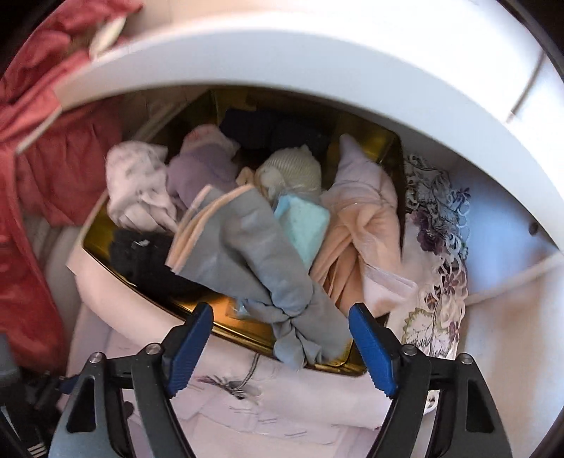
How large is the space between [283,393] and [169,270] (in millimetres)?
147

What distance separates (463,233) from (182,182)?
359 mm

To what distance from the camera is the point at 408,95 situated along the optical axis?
2.56 inches

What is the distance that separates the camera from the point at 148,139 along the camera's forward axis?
20.8 centimetres

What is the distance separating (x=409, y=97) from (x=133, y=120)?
1.452 ft

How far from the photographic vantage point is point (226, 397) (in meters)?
0.24

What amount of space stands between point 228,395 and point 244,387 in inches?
4.69

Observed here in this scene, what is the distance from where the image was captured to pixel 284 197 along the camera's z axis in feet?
0.54

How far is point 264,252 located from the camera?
0.409 ft

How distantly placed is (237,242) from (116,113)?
32.3cm

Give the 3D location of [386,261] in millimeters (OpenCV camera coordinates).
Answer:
(78, 16, 144)

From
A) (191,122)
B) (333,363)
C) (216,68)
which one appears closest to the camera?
(216,68)

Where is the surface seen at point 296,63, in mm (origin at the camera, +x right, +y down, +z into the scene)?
(8, -77, 72)

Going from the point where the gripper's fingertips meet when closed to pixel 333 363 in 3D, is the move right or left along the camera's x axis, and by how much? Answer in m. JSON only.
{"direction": "right", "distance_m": 0.037}

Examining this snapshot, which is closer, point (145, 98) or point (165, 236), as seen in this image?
point (165, 236)

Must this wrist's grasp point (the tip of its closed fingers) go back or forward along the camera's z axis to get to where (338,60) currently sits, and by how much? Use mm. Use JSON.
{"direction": "back", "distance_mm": 65}

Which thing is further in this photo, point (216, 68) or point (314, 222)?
point (314, 222)

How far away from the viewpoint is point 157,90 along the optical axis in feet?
1.09

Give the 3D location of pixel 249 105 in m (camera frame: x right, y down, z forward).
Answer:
(-0.045, -0.206, 0.282)

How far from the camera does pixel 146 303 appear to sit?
186 mm

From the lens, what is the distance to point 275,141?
236mm

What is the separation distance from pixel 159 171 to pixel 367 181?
18.4cm

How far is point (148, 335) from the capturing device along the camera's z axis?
0.18m

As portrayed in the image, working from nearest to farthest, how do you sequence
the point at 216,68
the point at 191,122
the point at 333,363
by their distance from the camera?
the point at 216,68 < the point at 333,363 < the point at 191,122

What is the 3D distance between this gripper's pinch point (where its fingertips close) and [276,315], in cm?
1.5

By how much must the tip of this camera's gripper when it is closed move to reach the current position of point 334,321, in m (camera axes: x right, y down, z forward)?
(0.037, 0.020, 0.010)
